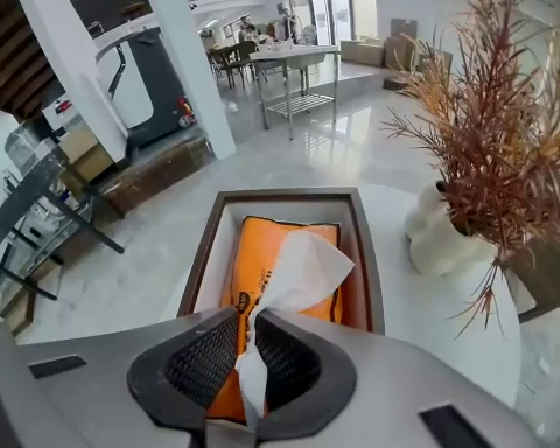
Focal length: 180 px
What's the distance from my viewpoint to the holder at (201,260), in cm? 12.1
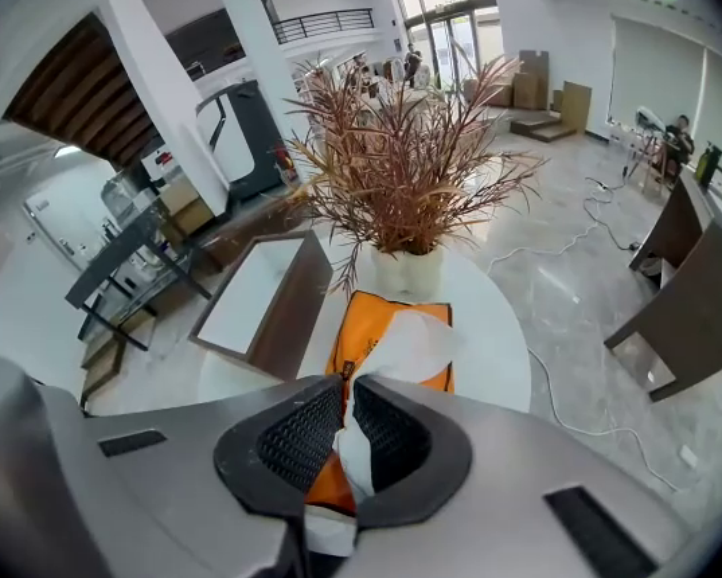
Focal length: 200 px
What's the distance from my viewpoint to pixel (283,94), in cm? 100.7
